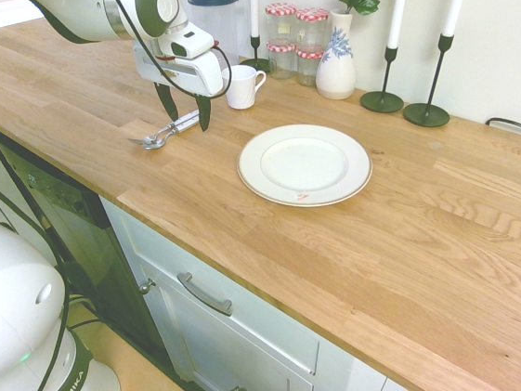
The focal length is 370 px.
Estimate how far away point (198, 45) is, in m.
0.624
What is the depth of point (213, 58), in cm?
65.4
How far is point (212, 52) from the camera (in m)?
0.657
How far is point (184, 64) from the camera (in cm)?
66.1
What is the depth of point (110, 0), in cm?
50.3
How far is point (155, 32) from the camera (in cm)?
53.8
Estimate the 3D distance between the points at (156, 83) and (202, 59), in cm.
16.5
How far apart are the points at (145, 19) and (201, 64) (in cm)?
13.5
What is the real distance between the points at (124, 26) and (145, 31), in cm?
2.8
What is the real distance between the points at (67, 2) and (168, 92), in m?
0.272
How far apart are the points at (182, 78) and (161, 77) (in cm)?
6.1
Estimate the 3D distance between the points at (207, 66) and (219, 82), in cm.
4.1
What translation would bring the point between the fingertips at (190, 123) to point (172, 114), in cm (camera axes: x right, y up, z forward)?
-4.0, 1.8, 0.0
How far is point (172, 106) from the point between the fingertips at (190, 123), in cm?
5.2
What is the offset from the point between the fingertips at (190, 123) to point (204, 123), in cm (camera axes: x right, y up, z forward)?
3.8, -0.6, -3.7
